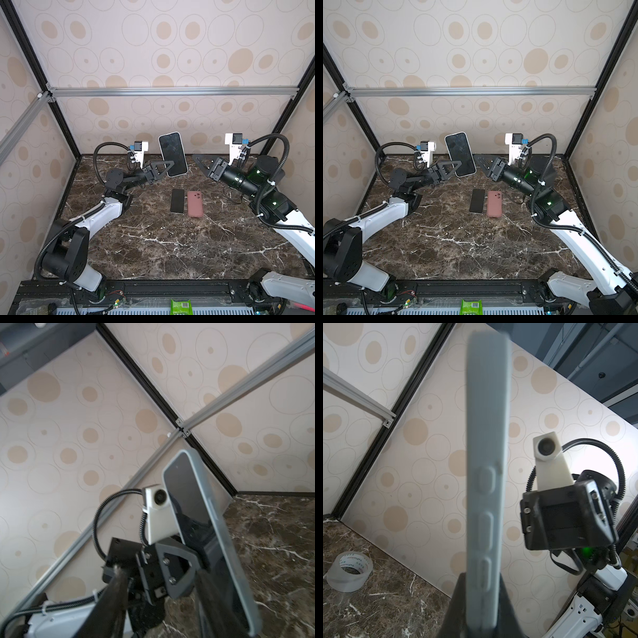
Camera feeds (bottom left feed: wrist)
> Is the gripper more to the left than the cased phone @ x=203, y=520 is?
Yes
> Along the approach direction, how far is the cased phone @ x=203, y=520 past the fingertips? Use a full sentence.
The forward offset of the cased phone @ x=203, y=520 from the gripper's fingertips along the tool axis is 6.2 cm.
